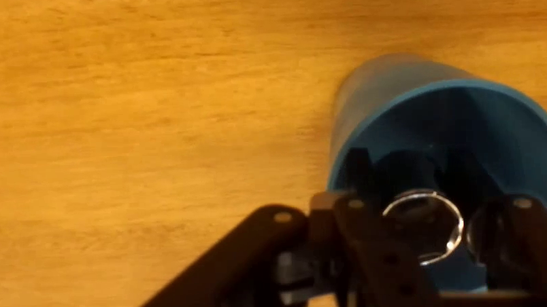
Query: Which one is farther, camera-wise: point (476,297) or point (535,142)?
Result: point (535,142)
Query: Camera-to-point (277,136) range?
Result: 23.5 centimetres
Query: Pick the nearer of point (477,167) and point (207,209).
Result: point (477,167)
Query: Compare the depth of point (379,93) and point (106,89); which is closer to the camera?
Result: point (379,93)
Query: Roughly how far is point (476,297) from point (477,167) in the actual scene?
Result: 6.2 centimetres
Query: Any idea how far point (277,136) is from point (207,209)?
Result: 5.2 centimetres
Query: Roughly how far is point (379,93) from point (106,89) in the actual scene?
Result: 12.6 centimetres
